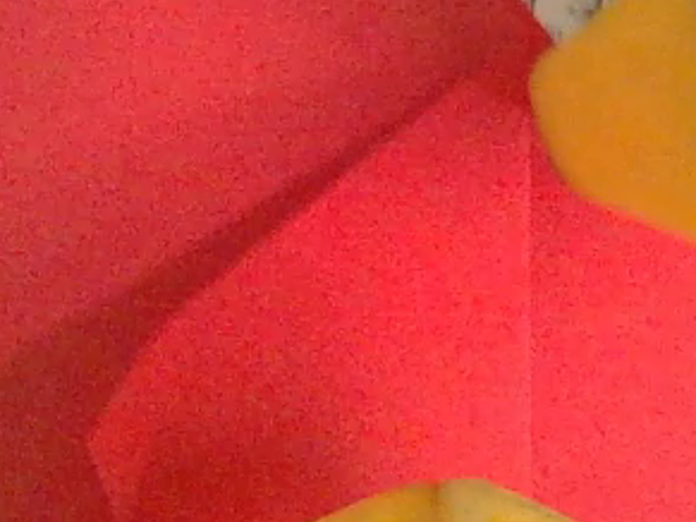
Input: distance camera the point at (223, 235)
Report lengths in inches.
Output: around 4.5 in
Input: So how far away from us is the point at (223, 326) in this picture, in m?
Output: around 0.113 m
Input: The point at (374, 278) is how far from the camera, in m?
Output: around 0.120 m
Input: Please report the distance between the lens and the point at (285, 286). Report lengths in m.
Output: around 0.116 m
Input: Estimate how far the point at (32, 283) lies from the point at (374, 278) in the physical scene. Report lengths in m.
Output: around 0.041 m
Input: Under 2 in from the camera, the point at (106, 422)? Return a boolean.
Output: false
